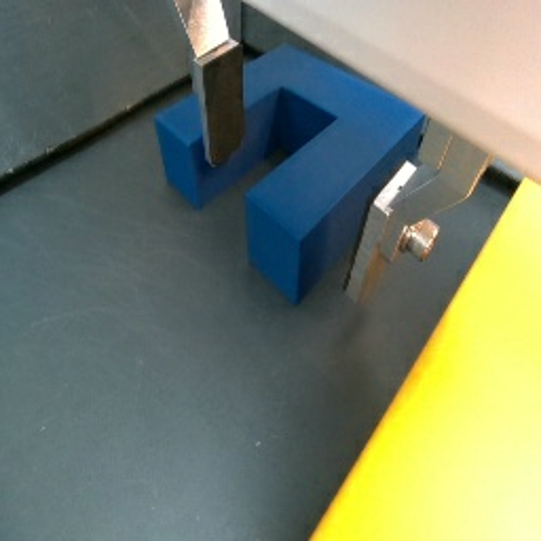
From the lens, pixel (142, 102) is about 9.0 inches away.
From the lens, pixel (100, 208) is about 7.1 inches away.
From the lens, pixel (34, 499) is about 4.2 inches away.
